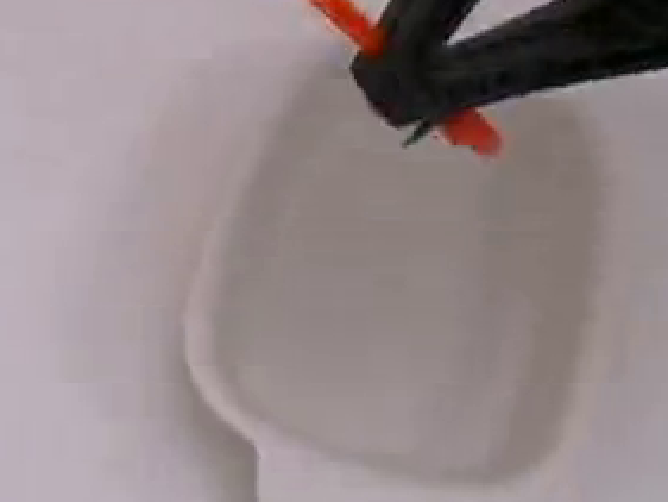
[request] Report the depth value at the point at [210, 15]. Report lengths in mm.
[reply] 440
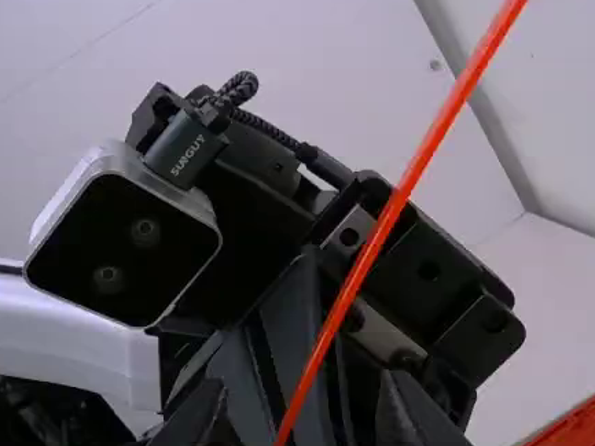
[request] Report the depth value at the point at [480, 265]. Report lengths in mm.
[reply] 167
